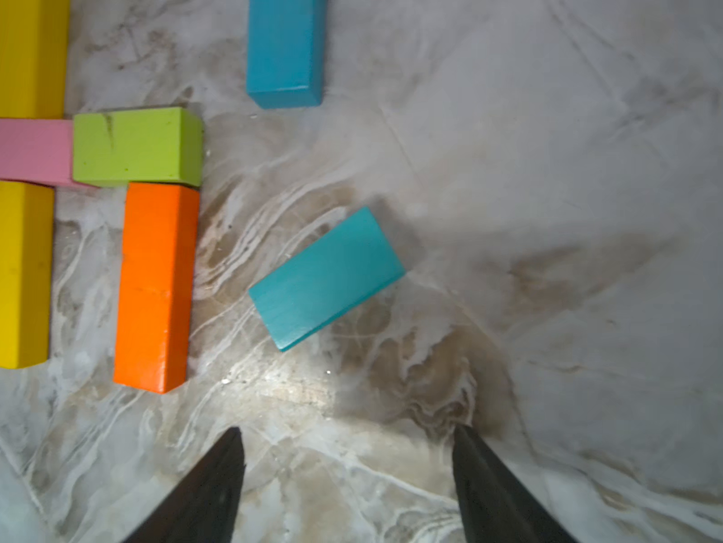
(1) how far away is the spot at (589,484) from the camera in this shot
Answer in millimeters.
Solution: Estimated at 119 millimeters.
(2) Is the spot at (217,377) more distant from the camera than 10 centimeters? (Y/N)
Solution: Y
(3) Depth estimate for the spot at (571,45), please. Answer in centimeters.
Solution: Somewhere near 11.6 centimeters.
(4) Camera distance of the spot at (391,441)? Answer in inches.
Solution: The camera is 5.2 inches from the spot at (391,441).
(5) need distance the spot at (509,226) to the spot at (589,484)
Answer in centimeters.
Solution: Somewhere around 9.6 centimeters.
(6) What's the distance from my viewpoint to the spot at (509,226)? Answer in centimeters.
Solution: Somewhere near 12.1 centimeters.
